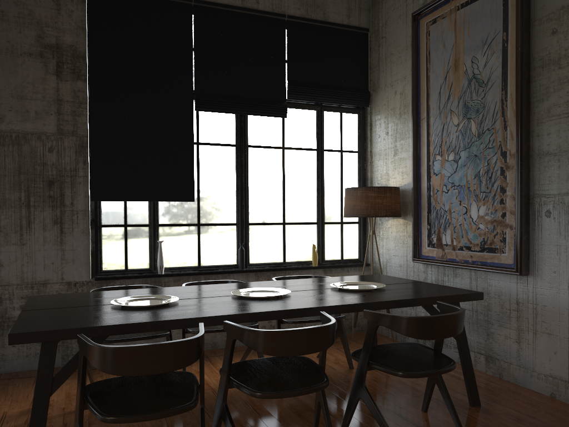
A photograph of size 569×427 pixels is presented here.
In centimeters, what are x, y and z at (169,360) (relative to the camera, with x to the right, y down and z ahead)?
(-64, 73, 274)

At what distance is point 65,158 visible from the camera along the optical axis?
5589 millimetres

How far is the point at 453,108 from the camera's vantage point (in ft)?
18.3

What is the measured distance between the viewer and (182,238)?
6230mm

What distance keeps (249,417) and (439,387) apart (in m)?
1.58

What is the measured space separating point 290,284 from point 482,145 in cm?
249

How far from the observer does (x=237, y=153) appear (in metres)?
6.48

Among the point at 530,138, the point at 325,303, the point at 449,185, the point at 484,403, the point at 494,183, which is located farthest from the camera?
the point at 449,185

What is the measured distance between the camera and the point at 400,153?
21.6 feet

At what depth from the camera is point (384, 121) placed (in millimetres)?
6890

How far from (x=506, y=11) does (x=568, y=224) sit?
2.19 metres

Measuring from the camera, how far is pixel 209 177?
6.35 metres

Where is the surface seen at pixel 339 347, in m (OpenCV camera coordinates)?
(0.71, 1.52, 6.37)

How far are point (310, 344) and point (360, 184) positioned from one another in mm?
4477

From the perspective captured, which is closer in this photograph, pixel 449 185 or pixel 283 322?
pixel 283 322

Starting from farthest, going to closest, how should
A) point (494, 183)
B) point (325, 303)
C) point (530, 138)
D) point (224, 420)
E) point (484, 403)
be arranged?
point (494, 183), point (530, 138), point (484, 403), point (325, 303), point (224, 420)

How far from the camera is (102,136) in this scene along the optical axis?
5758 millimetres

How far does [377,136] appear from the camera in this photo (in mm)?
7070

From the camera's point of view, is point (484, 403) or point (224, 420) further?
point (484, 403)

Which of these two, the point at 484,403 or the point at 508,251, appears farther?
the point at 508,251

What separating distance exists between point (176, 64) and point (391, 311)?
14.1ft

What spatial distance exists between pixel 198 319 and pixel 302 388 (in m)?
0.84

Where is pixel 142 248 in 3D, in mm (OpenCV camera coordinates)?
(-1741, 231, 6039)
